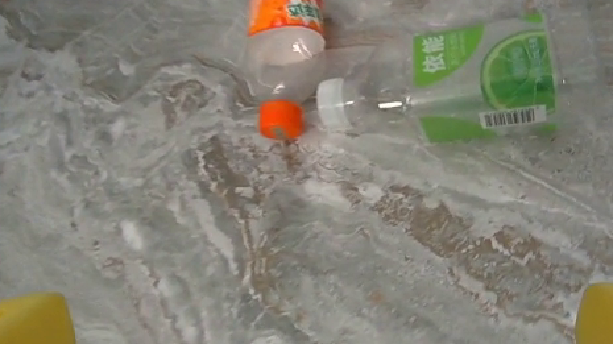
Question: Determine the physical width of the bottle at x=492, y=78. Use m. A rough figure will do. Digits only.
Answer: 0.06

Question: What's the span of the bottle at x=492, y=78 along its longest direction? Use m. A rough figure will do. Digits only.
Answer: 0.16

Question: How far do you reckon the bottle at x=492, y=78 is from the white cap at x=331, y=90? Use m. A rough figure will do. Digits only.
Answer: 0.10

